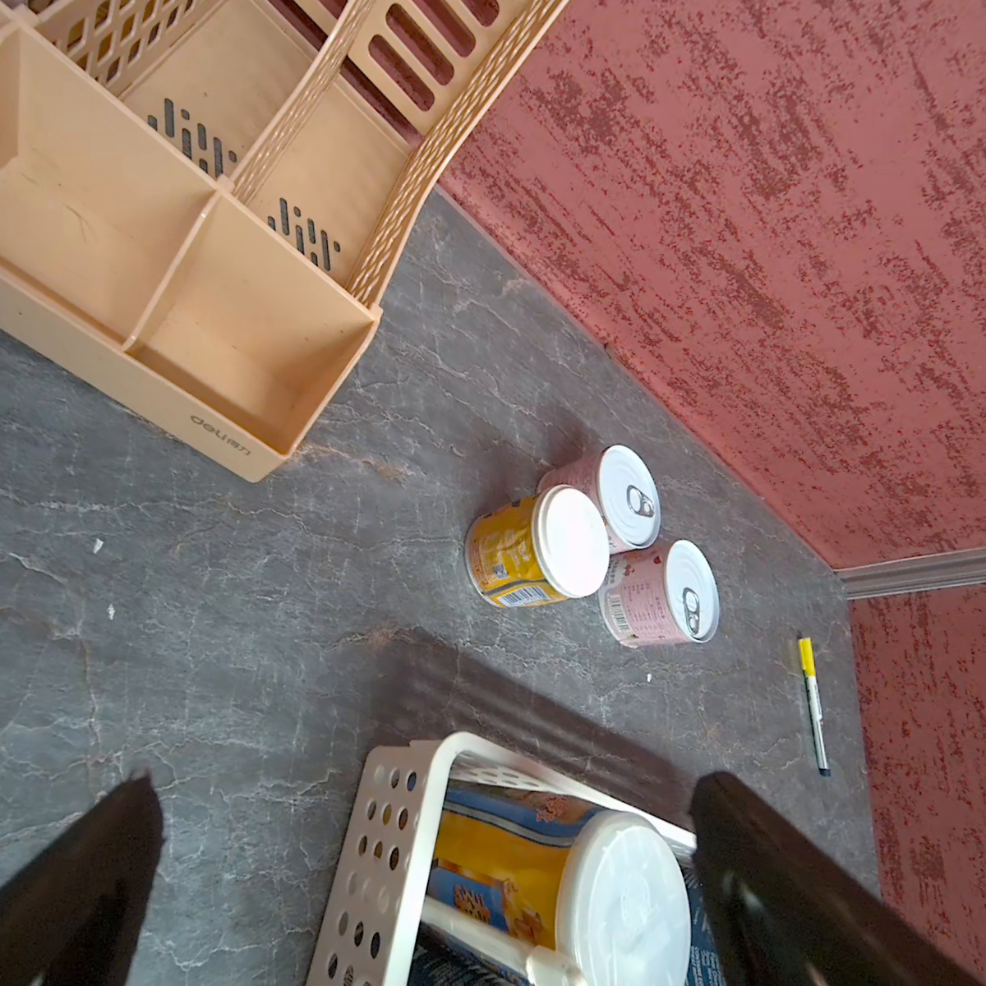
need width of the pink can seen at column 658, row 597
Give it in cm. Roughly 9.7 cm
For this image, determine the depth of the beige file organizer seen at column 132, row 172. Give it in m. Roughly 0.234 m
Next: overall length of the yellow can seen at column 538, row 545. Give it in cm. Roughly 9.4 cm
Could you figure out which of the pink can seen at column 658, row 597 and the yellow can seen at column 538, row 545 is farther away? The pink can
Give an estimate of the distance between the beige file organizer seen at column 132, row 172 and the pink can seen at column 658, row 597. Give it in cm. Roughly 41.0 cm
